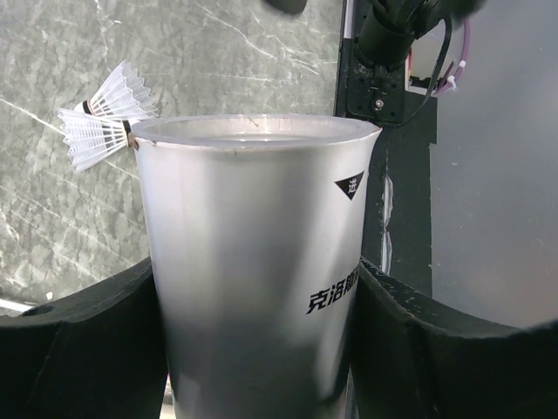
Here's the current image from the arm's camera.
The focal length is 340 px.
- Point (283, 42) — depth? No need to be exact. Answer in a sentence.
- The distance from the camera to point (283, 42) is 17in.
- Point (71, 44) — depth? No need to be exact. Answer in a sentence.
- The distance from the camera to point (71, 44) is 16in.
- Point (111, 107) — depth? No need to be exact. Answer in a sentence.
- The distance from the camera to point (111, 107) is 14in.
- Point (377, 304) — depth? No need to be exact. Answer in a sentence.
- The distance from the camera to point (377, 304) is 3in.
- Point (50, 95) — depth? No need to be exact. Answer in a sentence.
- The distance from the camera to point (50, 95) is 15in.
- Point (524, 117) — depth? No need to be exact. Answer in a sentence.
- The distance from the camera to point (524, 117) is 17in.
